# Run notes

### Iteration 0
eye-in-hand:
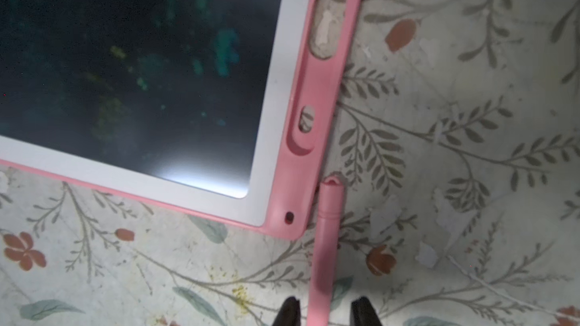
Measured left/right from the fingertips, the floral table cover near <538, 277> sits 83 millimeters right.
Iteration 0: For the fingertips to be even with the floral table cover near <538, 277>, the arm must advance 15 millimeters.

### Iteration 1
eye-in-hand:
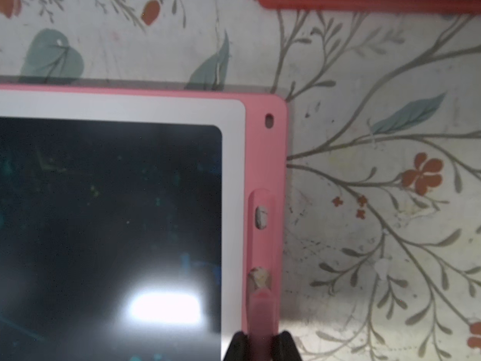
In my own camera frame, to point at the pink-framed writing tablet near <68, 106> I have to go up.
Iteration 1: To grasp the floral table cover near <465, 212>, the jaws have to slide right.

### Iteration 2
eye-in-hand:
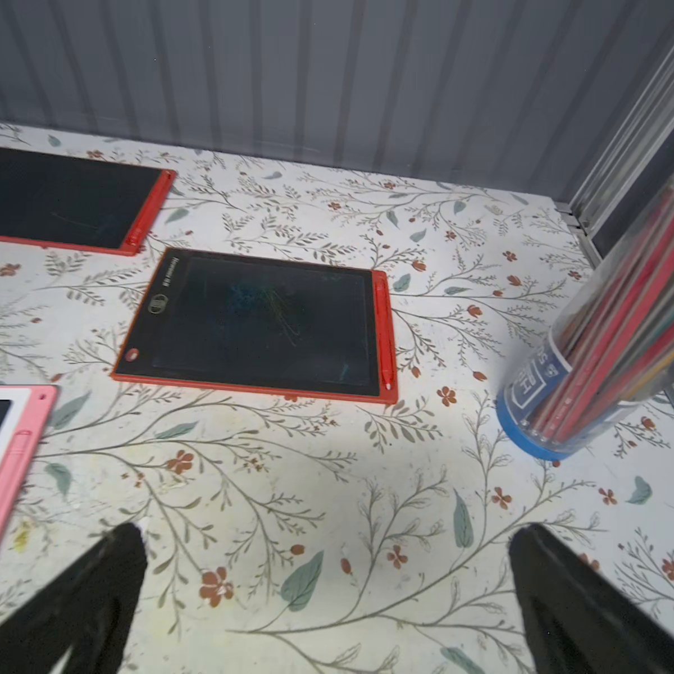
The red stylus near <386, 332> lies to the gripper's right.
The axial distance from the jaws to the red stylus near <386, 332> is 248 millimeters.
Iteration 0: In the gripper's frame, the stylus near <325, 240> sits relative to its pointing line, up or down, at 17 millimeters up.
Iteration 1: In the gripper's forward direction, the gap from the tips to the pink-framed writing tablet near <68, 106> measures 34 millimeters.
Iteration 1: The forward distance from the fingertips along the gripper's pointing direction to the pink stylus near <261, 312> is 7 millimeters.
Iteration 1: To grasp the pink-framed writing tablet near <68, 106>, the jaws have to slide left.
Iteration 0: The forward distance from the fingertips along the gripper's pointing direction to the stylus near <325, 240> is 16 millimeters.
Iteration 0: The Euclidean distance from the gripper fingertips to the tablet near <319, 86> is 75 millimeters.
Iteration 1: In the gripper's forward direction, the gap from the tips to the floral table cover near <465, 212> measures 29 millimeters.
